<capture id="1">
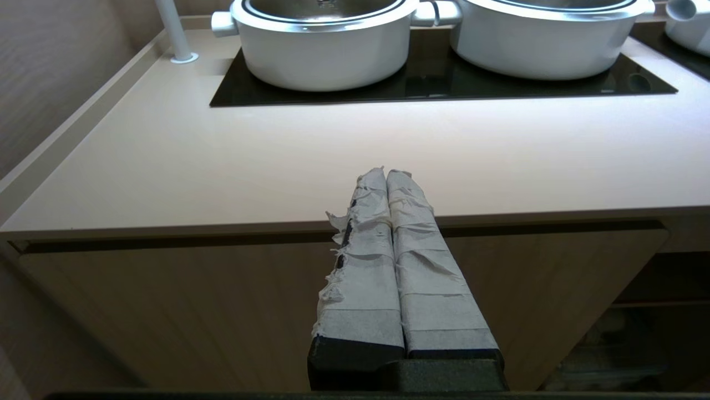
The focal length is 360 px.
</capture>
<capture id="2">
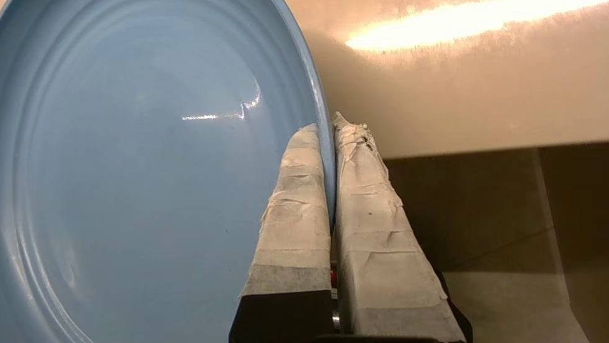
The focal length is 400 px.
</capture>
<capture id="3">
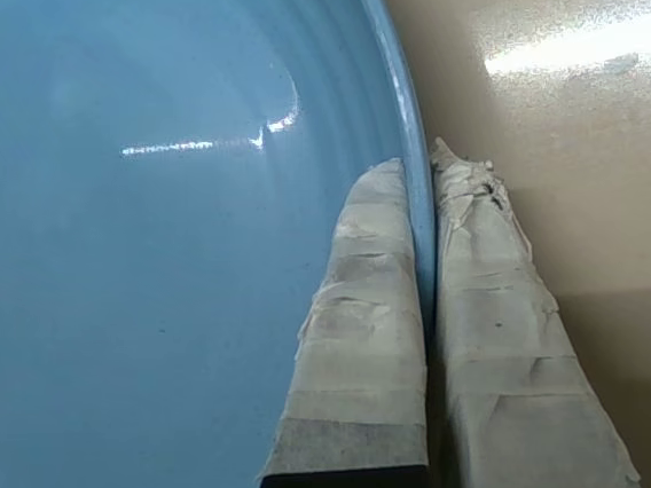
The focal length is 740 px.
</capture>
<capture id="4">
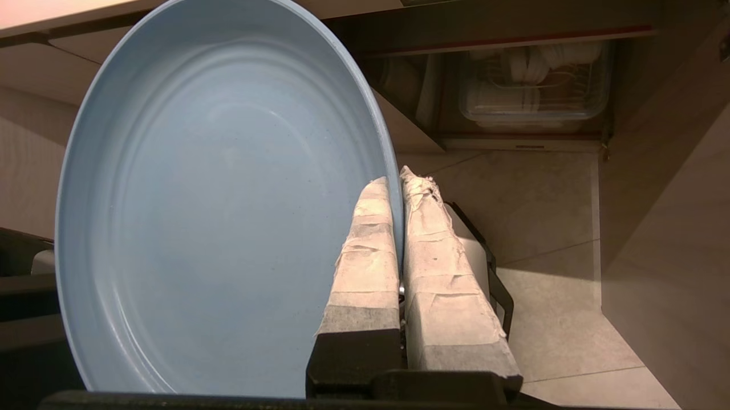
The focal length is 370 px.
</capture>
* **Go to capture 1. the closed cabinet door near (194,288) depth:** 0.49 m
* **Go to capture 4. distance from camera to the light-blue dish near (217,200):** 0.20 m
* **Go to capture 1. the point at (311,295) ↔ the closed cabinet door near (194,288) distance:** 0.16 m
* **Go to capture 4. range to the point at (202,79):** 0.19 m
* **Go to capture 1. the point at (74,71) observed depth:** 0.61 m
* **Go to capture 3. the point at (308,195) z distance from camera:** 0.17 m
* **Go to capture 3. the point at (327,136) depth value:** 0.16 m
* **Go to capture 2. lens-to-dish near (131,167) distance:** 0.19 m
